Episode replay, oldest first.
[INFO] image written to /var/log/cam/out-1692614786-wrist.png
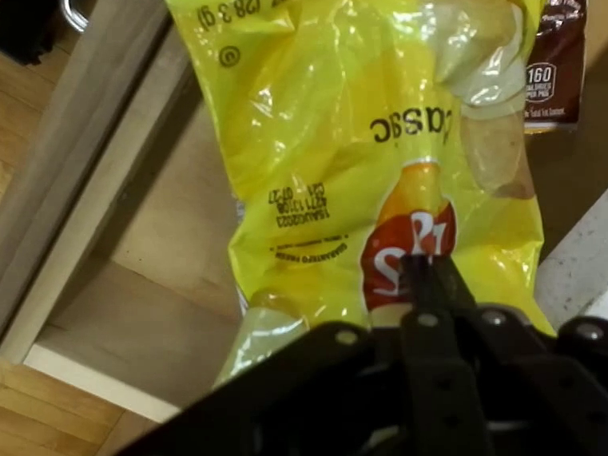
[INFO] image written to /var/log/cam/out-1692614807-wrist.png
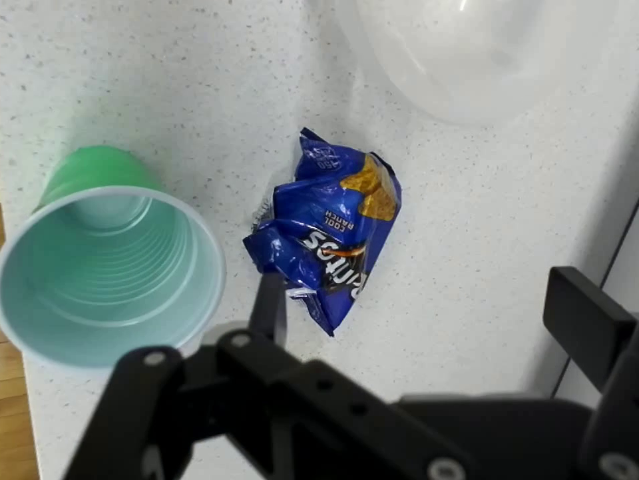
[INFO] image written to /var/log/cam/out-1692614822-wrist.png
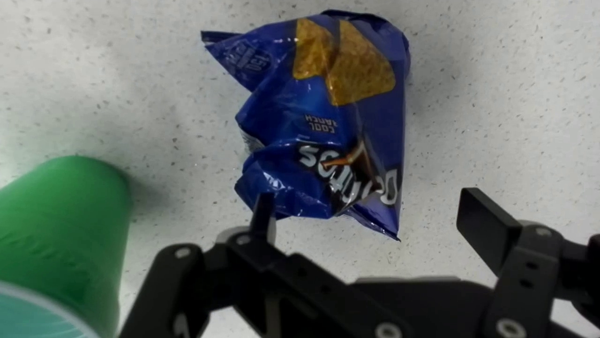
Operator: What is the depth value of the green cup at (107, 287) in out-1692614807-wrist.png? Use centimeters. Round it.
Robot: roughly 26 centimeters
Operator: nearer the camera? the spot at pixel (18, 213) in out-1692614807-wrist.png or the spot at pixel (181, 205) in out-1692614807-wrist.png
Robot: the spot at pixel (181, 205) in out-1692614807-wrist.png
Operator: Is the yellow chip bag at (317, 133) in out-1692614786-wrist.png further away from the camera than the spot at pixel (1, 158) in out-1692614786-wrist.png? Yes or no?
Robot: no
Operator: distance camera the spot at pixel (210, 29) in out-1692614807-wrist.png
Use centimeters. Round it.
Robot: roughly 29 centimeters
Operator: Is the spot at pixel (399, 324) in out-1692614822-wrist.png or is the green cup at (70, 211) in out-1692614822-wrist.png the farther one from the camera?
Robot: the green cup at (70, 211) in out-1692614822-wrist.png
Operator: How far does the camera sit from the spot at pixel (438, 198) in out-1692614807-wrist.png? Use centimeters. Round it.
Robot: roughly 43 centimeters
